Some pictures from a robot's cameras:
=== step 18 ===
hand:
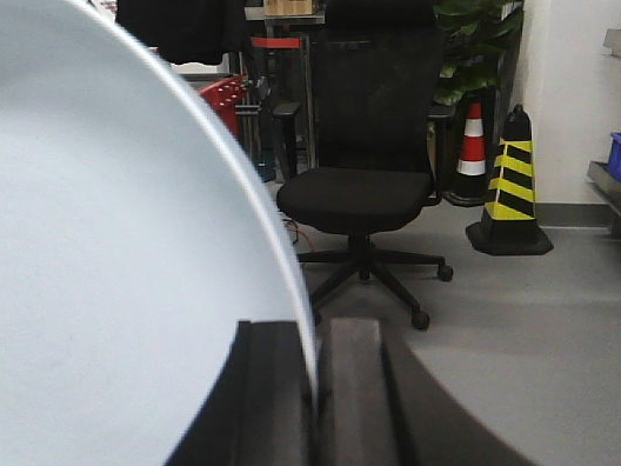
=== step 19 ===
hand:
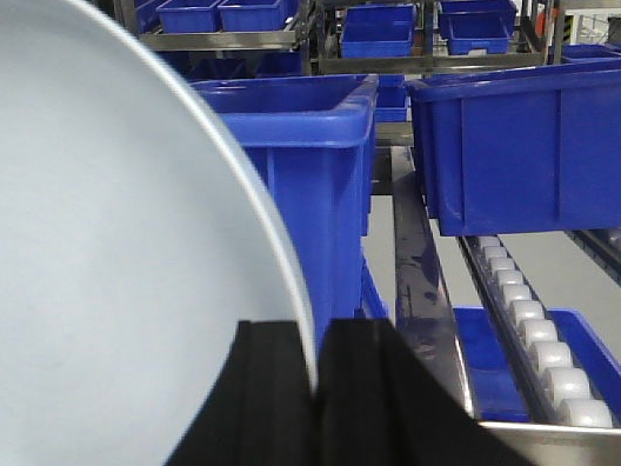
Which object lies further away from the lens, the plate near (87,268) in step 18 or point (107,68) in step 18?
the plate near (87,268) in step 18
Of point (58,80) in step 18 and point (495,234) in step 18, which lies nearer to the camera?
point (58,80) in step 18
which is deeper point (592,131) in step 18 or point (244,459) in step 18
point (592,131) in step 18
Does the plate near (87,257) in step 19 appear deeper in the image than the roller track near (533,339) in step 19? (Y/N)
N
